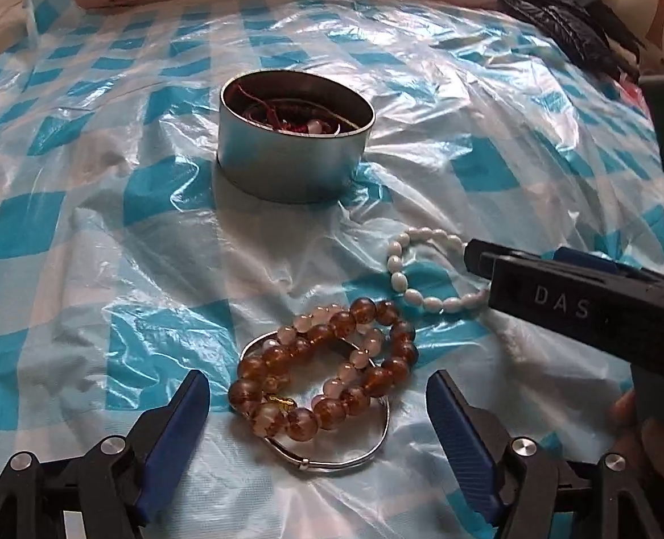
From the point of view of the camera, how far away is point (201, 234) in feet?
0.564

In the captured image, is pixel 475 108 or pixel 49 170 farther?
pixel 475 108

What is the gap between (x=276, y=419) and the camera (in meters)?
0.107

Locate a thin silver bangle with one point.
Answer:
(335, 460)

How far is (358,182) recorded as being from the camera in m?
0.229

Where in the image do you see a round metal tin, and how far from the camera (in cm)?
[296, 141], 17.6 cm

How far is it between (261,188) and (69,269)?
120mm

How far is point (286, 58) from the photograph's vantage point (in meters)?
0.346

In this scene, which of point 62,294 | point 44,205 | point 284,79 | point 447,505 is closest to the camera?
point 447,505

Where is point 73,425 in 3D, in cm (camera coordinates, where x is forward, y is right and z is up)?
(9.7, -9.8, -5.9)

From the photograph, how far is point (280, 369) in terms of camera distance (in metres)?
0.132

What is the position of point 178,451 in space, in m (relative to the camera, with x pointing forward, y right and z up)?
(0.080, -0.042, -0.050)

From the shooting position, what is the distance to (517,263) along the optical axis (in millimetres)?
109

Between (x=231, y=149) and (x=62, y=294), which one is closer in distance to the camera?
(x=62, y=294)

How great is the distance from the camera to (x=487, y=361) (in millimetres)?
142

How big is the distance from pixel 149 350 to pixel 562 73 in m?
0.848

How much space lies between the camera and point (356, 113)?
224mm

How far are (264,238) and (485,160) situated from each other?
0.606ft

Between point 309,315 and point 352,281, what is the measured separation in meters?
0.032

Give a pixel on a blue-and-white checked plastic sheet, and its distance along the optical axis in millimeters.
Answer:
(34, 266), 148 millimeters
